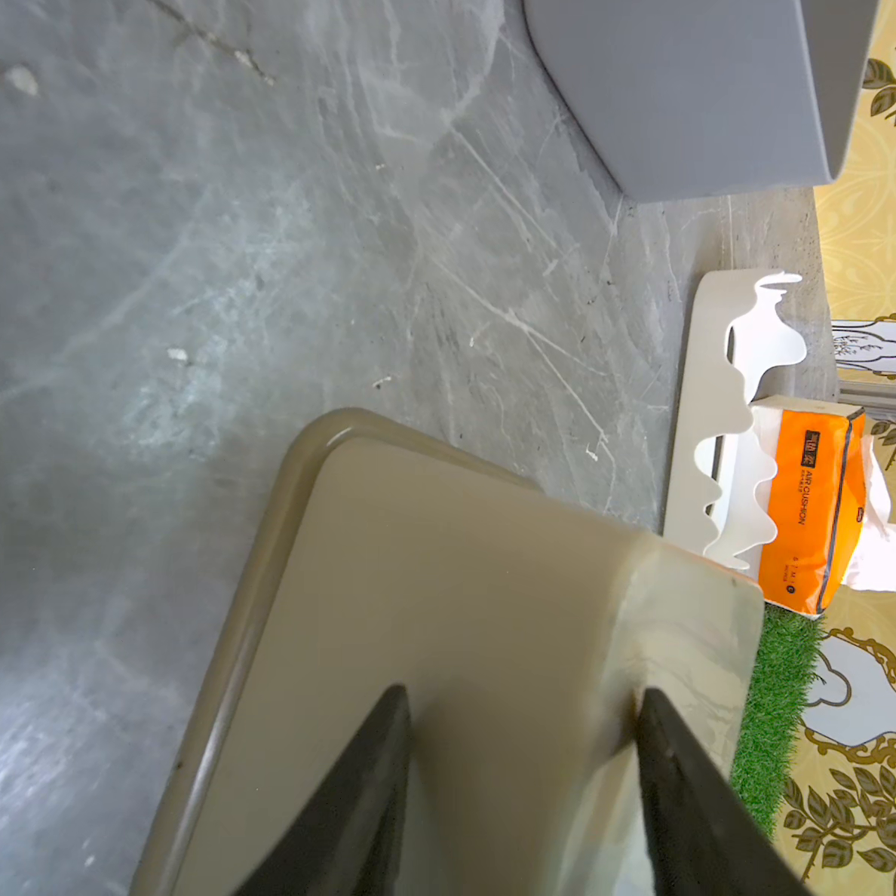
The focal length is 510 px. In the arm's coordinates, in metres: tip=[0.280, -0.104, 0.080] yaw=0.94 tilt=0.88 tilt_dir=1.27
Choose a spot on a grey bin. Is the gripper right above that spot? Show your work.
Grey bin: at (704, 83)
Going straight down, the gripper lands at: (515, 717)
Offset right in the picture ≈ 0.120 m
Offset up in the picture ≈ 0.138 m
Picture right, in the arm's axes = (cos(yaw), sin(yaw)) = (cos(0.94), sin(0.94)) = (0.590, 0.808)
Picture up, in the arm's axes = (-sin(yaw), cos(yaw)) = (-0.808, 0.590)
Move = offset right × picture right + offset up × picture up = 0.120 × (0.590, 0.808) + 0.138 × (-0.808, 0.590) = (-0.041, 0.178) m
Goal = tip + move = (0.280, -0.104) + (-0.041, 0.178) = (0.239, 0.074) m
Length of the move = √((-0.041)² + 0.178²) = 0.183 m
Lined up (within 0.02 m)? 0.183 ≥ 0.02, so no
